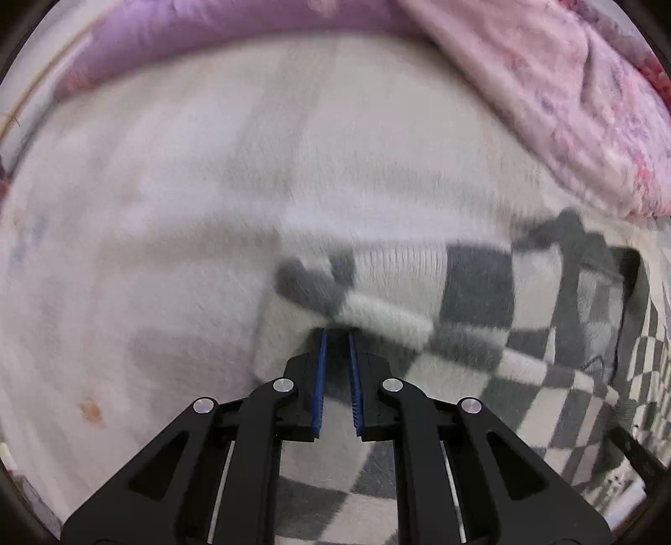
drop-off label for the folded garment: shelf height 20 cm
Input: What is the depth value of the pale fleecy bed cover near [176, 209] in mm?
Output: about 159 millimetres
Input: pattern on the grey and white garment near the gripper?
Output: Checkered
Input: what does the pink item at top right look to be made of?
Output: Fabric
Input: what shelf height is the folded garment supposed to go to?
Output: The label gives a shelf height of 20 cm.
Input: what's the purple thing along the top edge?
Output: It's a piece of soft purple fabric, partly out of frame.
